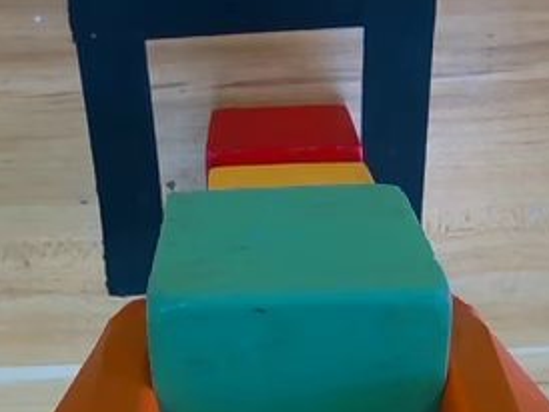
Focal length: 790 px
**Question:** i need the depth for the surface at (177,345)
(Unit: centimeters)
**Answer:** 10.3

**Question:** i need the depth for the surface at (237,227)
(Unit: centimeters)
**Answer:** 11.8

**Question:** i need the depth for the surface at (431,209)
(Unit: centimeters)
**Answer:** 25.2

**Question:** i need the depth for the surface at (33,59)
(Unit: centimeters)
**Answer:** 23.0

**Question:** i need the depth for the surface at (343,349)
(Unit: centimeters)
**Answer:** 10.4

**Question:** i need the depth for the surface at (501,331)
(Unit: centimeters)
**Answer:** 26.9

